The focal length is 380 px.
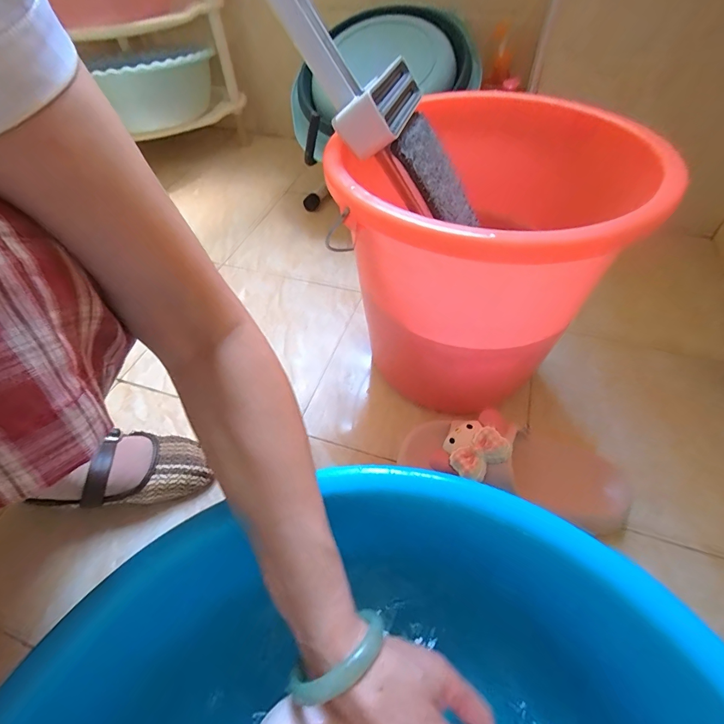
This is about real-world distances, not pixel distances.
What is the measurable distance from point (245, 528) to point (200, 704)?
5.94 inches

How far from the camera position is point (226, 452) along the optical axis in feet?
0.816

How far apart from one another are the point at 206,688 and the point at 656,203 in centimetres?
50.2

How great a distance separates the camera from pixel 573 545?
25.8 centimetres

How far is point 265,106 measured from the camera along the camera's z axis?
1071 millimetres

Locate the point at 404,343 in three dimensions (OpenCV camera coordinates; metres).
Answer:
(0.050, -0.022, 0.441)

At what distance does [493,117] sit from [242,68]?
34.98 inches

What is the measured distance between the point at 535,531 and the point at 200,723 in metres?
0.284

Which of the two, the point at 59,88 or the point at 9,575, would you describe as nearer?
the point at 59,88

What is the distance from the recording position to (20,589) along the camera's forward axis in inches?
16.27

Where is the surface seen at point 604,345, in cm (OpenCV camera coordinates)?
(37.8, -2.6, 59.1)

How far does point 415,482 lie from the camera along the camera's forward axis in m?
0.296

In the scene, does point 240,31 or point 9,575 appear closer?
point 9,575

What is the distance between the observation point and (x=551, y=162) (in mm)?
476

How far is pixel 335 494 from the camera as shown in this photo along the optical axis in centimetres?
30.1

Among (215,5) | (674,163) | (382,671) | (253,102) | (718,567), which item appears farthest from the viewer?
(253,102)

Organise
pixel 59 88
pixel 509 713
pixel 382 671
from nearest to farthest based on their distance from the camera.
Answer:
pixel 59 88 < pixel 382 671 < pixel 509 713

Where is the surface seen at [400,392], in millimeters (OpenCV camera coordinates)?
(56, 45, 549)

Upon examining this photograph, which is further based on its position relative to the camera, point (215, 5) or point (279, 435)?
point (215, 5)

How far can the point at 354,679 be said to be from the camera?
22.3 cm

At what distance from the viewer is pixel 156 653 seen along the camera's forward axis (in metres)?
0.294

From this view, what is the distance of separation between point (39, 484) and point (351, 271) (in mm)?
621

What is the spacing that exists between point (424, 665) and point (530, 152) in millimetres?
550
